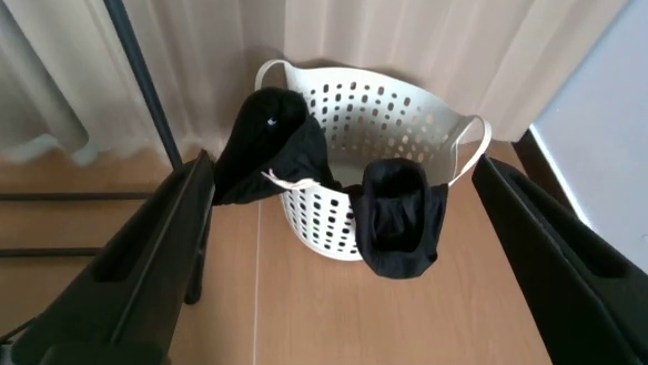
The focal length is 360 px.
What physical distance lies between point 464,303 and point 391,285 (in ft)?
0.59

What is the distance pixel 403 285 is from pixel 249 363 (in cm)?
40.0

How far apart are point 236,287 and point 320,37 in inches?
24.65

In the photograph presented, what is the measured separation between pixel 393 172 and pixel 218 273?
1.630ft

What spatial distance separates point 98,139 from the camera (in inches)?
38.89

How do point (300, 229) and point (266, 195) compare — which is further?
point (300, 229)

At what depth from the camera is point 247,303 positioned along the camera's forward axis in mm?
836

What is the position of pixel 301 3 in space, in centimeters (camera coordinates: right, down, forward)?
(-4.9, -37.6, 76.0)

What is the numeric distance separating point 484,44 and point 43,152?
126.2 cm

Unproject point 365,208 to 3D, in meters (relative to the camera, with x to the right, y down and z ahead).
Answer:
(0.070, 0.043, 0.621)

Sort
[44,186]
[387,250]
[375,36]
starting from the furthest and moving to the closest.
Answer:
[44,186] → [375,36] → [387,250]

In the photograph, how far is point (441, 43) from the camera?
88.6 centimetres

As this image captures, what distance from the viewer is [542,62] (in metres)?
0.95

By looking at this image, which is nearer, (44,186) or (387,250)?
(387,250)

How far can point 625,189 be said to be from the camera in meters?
0.83

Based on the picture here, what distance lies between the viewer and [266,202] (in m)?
1.01

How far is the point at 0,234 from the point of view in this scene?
881 mm

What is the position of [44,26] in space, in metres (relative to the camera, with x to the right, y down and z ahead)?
(-0.582, -0.326, 0.737)

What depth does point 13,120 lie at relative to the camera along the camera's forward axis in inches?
38.00

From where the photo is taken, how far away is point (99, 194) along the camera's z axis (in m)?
0.95

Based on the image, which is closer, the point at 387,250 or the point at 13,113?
the point at 387,250

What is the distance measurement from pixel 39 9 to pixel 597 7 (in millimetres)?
1199

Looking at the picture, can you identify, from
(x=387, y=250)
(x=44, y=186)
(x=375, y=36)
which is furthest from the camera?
(x=44, y=186)
